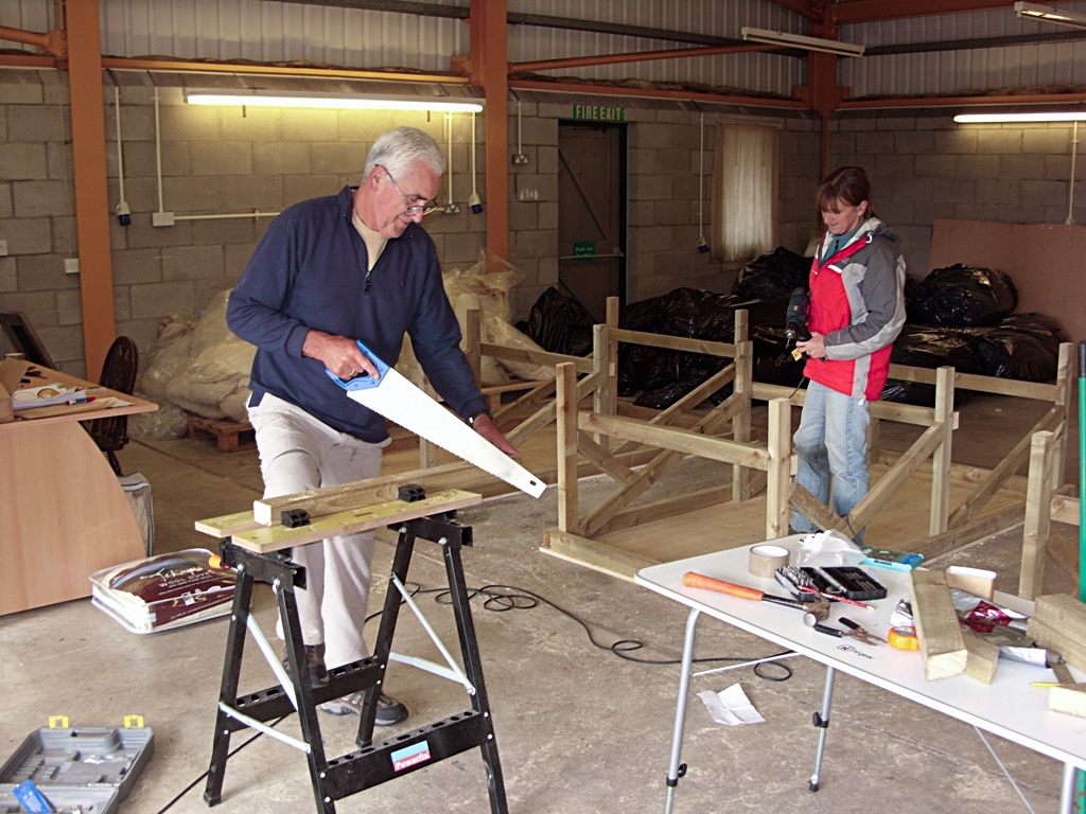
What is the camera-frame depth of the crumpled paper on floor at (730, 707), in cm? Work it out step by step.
Edge pixels: (697, 694), (764, 720)
Physical size across the line of sight ≈ 23.5 cm
Size in pixels = √((764 - 697)² + (720 - 694)²) = 72 px
Focal length ≈ 1140 px
Distance = focal length · physical size / size in pixels = 1140 · 23.5 / 72 = 372.1 cm
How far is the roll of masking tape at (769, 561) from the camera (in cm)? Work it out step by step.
Edge pixels: (748, 560), (789, 560)
Physical size across the line of sight ≈ 9.6 cm
Size in pixels = 789 - 748 = 41 px
Distance = focal length · physical size / size in pixels = 1140 · 9.6 / 41 = 266.9 cm
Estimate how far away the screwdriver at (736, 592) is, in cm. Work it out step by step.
Edge pixels: (681, 578), (806, 605)
Physical size across the line of sight ≈ 28.4 cm
Size in pixels = √((806 - 681)² + (605 - 578)²) = 128 px
Distance = focal length · physical size / size in pixels = 1140 · 28.4 / 128 = 252.9 cm
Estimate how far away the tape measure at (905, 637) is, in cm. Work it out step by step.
Edge pixels: (886, 639), (918, 639)
Physical size across the line of sight ≈ 6.3 cm
Size in pixels = 918 - 886 = 32 px
Distance = focal length · physical size / size in pixels = 1140 · 6.3 / 32 = 224.4 cm
